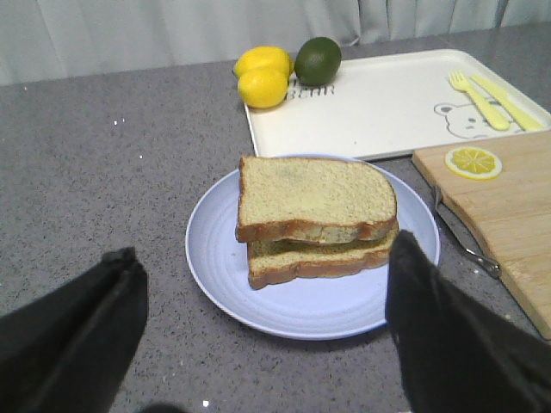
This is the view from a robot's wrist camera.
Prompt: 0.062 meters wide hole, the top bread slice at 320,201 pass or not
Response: no

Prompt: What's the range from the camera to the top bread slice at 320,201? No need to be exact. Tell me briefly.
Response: In camera coordinates, the top bread slice at 320,201 has a depth of 0.37 meters.

